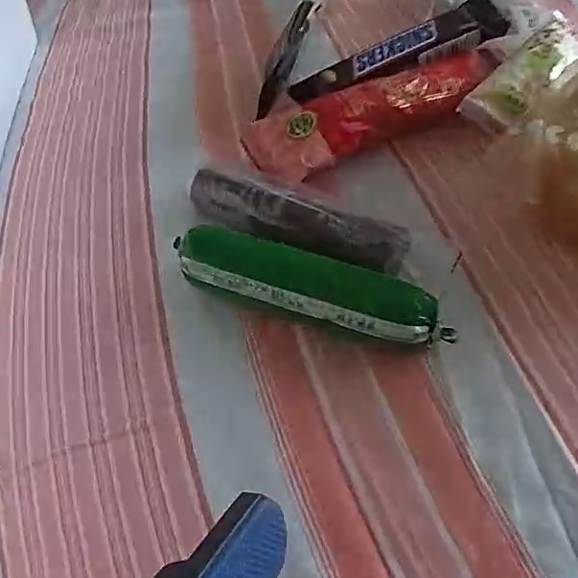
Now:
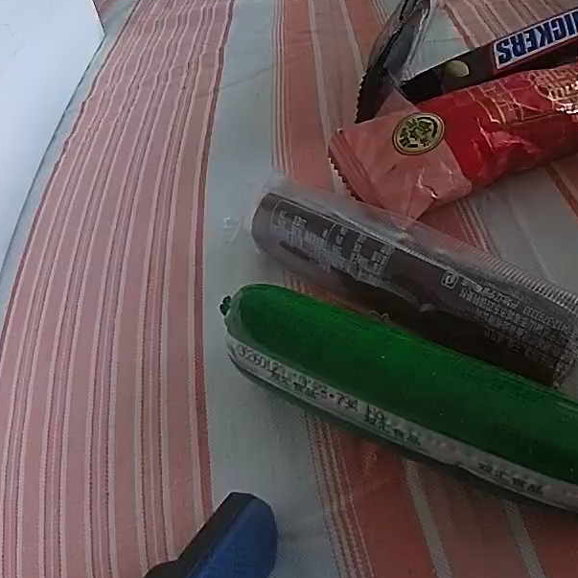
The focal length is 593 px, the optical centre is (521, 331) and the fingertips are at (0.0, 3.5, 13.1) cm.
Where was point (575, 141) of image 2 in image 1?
[408, 125]
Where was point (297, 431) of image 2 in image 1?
[229, 315]
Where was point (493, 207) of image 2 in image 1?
[351, 171]
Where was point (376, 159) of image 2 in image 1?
[273, 143]
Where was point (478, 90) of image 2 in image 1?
[341, 94]
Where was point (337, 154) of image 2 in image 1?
[246, 141]
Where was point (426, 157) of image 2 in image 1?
[306, 141]
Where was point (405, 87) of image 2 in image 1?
[292, 90]
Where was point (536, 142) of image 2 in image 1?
[380, 127]
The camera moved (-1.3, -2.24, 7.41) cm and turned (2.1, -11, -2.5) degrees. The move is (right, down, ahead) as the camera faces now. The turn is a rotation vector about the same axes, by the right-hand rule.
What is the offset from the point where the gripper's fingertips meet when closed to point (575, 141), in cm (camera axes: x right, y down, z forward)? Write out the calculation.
In image 1: (408, 125)
Lens distortion: too large to triangulate
Estimated depth ≈ 15.7 cm
Right of the camera ≈ 1.5 cm
Down from the camera ≈ -5.2 cm
Offset = (right, down, depth) − fingertips = (1.5, -5.2, 15.7) − (0.0, 3.5, 13.1) = (1.5, -8.7, 2.6) cm
Between the fingers? no
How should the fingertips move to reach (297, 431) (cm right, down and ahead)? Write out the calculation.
In image 1: (229, 315)
Lens distortion: too large to triangulate
Estimated depth ≈ 11.9 cm
Right of the camera ≈ -4.8 cm
Down from the camera ≈ 2.1 cm
Offset = (right, down, depth) − fingertips = (-4.8, 2.1, 11.9) − (0.0, 3.5, 13.1) = (-4.8, -1.4, -1.2) cm
Between the fingers? maybe
